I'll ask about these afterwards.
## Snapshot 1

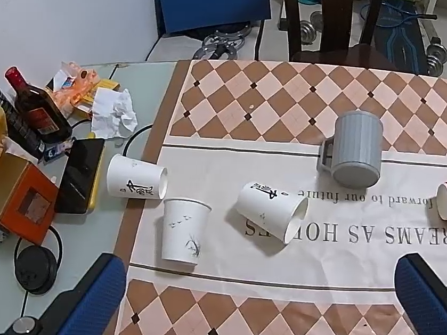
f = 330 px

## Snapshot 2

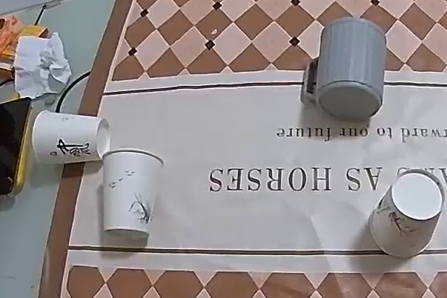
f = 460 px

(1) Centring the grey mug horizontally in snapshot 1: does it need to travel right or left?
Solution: left
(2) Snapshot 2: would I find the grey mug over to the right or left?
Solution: right
